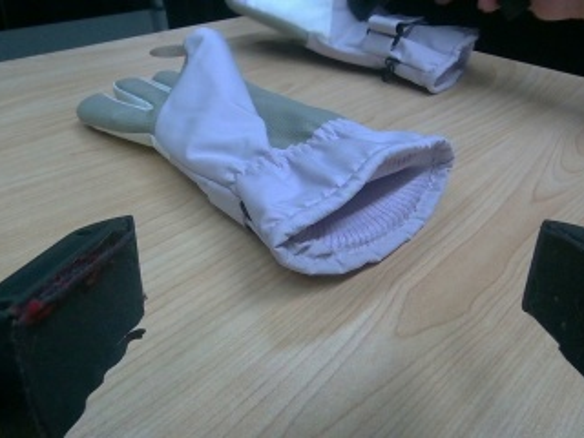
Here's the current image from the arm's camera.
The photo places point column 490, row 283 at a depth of 16.9 centimeters.
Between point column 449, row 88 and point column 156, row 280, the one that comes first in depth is point column 156, row 280.
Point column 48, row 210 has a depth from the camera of 21.1 centimeters.
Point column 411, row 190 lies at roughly 19.3 centimeters from the camera.
